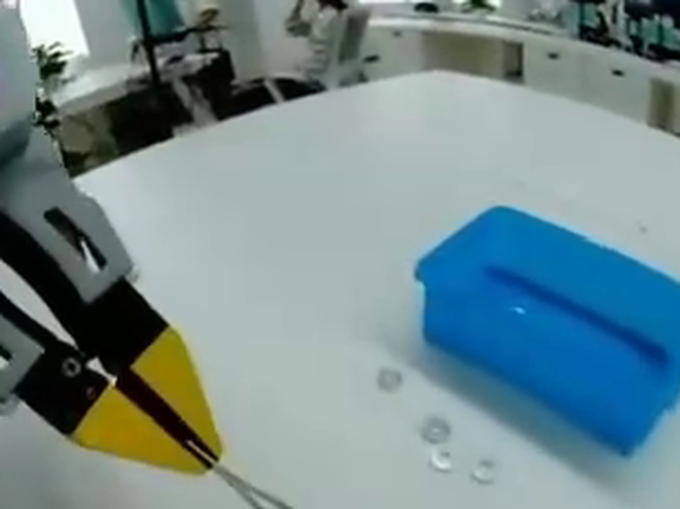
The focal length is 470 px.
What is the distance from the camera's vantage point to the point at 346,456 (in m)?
0.223

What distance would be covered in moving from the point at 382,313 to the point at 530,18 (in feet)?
19.130

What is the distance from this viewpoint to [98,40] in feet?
12.679

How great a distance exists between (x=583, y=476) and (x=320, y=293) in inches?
8.66

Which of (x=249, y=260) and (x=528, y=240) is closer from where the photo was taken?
(x=528, y=240)

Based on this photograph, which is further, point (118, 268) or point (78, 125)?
point (78, 125)

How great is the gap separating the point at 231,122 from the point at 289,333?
0.599 meters

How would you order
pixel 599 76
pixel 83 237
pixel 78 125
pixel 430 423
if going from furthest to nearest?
pixel 78 125 > pixel 599 76 > pixel 430 423 > pixel 83 237

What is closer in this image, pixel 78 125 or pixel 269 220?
pixel 269 220

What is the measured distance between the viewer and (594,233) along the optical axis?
1.363 ft

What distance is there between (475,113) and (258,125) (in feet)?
1.212

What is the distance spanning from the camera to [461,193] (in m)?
0.487

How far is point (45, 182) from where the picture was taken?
127 mm

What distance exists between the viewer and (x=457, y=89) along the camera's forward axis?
0.947 meters

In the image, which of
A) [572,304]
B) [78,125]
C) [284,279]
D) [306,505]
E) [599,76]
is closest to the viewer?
[306,505]

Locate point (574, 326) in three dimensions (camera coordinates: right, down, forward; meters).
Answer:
(0.166, 0.042, 0.299)

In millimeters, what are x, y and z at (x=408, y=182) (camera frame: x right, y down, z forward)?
(77, -81, 515)

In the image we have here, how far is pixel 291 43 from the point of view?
415.0 centimetres

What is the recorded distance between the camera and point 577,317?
12.04 inches

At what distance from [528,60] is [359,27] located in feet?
3.513

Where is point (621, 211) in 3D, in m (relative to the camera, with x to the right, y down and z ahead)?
(0.317, -0.063, 0.460)

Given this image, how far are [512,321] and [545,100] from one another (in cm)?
83.2

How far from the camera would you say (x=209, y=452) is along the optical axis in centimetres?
14.2
